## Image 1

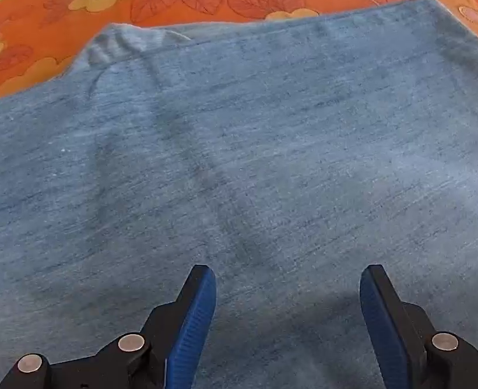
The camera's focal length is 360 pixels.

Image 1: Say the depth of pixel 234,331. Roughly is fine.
0.12 meters
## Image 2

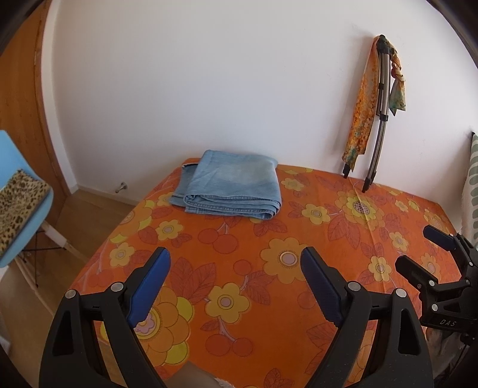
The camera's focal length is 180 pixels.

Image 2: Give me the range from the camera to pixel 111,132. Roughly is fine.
0.74 meters
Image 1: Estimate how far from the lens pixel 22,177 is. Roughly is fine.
0.16 meters
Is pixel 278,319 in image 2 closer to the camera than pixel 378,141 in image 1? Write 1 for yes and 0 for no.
0
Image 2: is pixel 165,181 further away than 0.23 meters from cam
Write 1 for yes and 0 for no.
1
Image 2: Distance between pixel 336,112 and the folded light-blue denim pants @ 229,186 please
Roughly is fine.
0.41 meters
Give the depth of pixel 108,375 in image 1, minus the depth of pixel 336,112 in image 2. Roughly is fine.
-0.39 meters
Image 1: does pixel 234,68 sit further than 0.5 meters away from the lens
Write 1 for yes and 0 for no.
0
